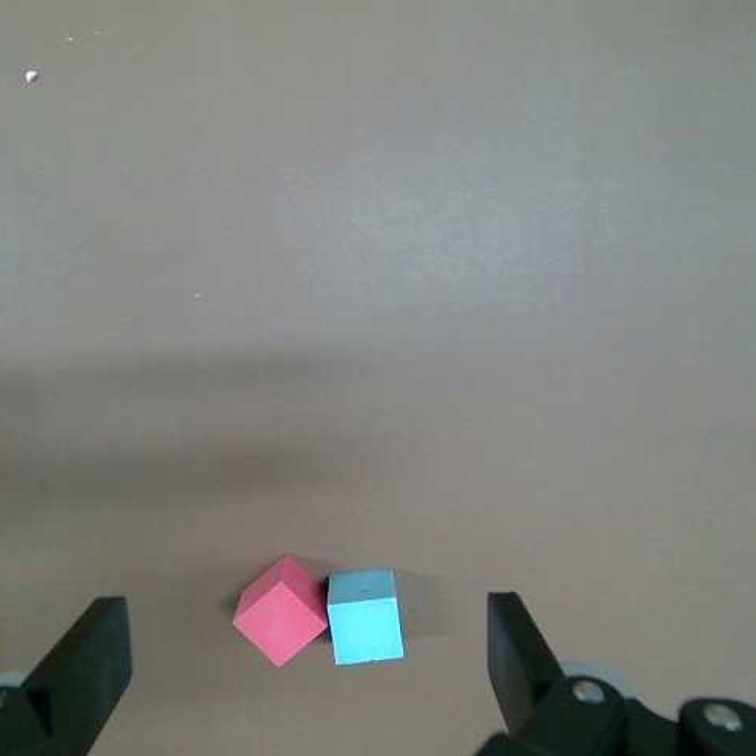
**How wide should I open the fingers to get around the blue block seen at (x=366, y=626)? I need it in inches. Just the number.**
2.3

